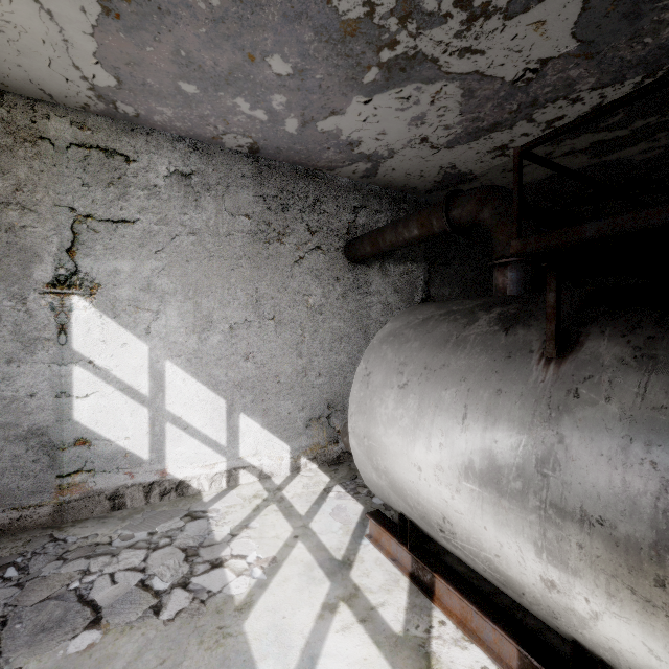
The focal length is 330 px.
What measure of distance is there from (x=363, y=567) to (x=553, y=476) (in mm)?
3245

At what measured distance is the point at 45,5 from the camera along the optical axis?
3787 millimetres

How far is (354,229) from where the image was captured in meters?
8.24

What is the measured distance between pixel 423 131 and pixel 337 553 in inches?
285

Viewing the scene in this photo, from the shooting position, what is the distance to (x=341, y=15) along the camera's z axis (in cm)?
388

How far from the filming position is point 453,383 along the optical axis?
3506 mm

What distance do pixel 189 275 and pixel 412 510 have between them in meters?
5.53

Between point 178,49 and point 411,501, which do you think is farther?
point 178,49

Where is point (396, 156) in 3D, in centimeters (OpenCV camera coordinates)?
(131, -376, 706)

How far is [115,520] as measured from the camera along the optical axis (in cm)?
568

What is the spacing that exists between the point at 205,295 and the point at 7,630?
5056 millimetres

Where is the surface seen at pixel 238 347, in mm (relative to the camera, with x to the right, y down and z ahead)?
(-1984, 271, 6938)

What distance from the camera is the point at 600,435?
230cm

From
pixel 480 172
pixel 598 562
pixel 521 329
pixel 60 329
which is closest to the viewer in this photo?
pixel 598 562

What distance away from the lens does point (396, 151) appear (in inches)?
270

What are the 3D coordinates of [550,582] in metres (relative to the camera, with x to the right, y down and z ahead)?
(1.67, 1.92, 2.58)

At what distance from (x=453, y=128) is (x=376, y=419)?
5376 millimetres

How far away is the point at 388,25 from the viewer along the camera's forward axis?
158 inches

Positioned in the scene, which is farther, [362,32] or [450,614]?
[362,32]

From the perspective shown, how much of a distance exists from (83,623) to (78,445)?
2845 mm

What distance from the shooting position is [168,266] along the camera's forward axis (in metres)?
6.28

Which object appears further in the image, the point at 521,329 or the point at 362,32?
the point at 362,32

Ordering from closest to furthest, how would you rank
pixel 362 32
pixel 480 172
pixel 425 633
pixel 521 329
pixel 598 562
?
1. pixel 598 562
2. pixel 521 329
3. pixel 425 633
4. pixel 362 32
5. pixel 480 172
